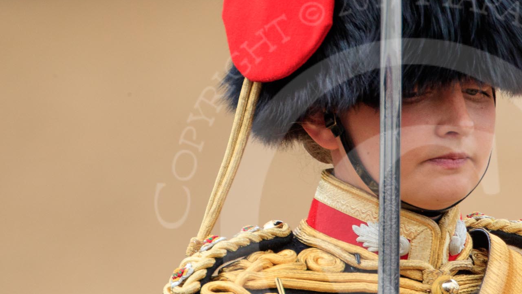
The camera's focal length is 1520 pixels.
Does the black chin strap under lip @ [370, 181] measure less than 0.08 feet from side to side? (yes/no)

Yes.

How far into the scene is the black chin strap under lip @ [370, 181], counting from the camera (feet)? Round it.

5 feet or so.

